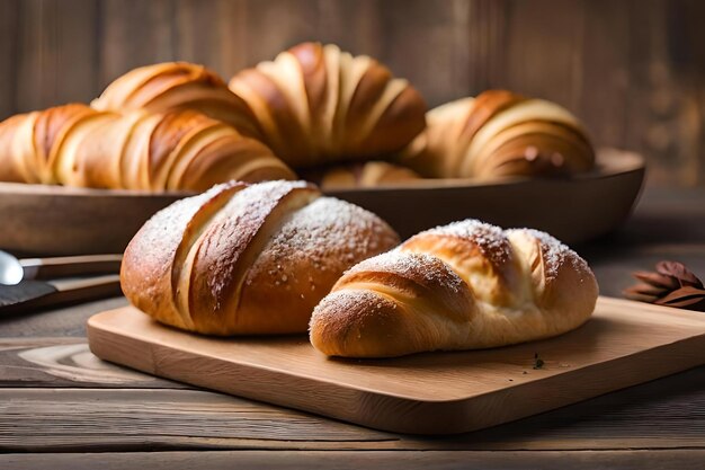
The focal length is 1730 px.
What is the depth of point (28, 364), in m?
0.893
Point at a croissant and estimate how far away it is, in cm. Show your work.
Pixel: (456, 294)
Opposite edges: (312, 317), (591, 272)
Span in the image = √((591 − 312)² + (317 − 272)²) = 283 px
Actual span ≈ 14.0 cm
Depth = focal length × actual span / span in the image = 1730 × 14.0 / 283 = 85.6 cm
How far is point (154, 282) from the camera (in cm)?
91.7
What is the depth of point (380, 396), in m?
0.780
